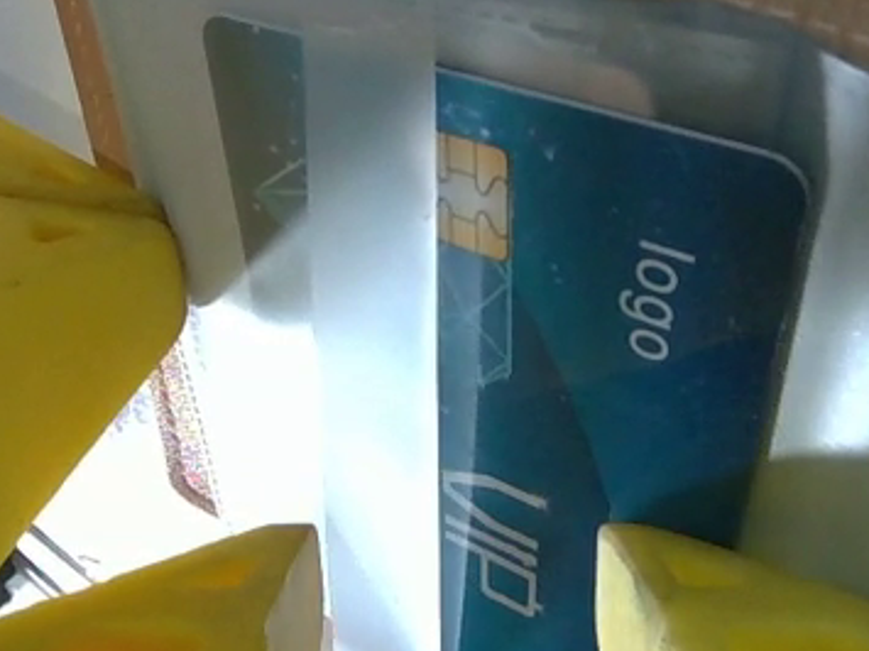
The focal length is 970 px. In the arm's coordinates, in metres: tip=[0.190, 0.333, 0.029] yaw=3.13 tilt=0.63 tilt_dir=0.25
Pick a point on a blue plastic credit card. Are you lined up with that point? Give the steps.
Blue plastic credit card: pixel (615, 375)
Where the gripper would land if it went straight down: (511, 515)
Error right in the image ~ 0.009 m
Error up in the image ~ 0.024 m
Image right, in the arm's axes = (cos(yaw), sin(yaw)) = (cos(3.13), sin(3.13)) = (-1.000, 0.012)
Image up, in the arm's axes = (-sin(yaw), cos(yaw)) = (-0.012, -1.000)
Move = error right * image right + error up * image up = 0.009 * (-1.000, 0.012) + 0.024 * (-0.012, -1.000) = (-0.009, -0.024) m
Target = tip + move = (0.190, 0.333) + (-0.009, -0.024) = (0.181, 0.309) m
Distance to move = sqrt((-0.009)**2 + (-0.024)**2) = 0.026 m
Lined up (within 0.02 m)? 0.026 >= 0.02, so no
